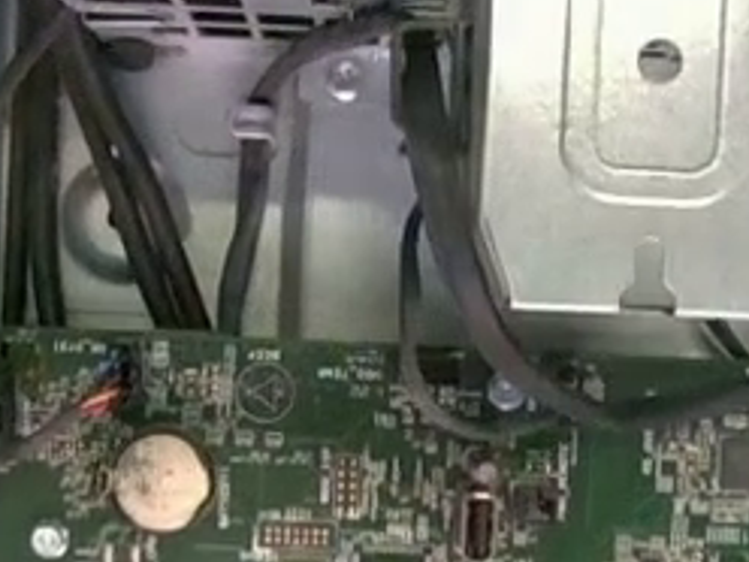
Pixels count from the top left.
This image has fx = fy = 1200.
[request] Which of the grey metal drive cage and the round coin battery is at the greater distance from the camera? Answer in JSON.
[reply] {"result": "round coin battery"}
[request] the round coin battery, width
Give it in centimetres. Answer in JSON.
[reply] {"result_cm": 2.1}
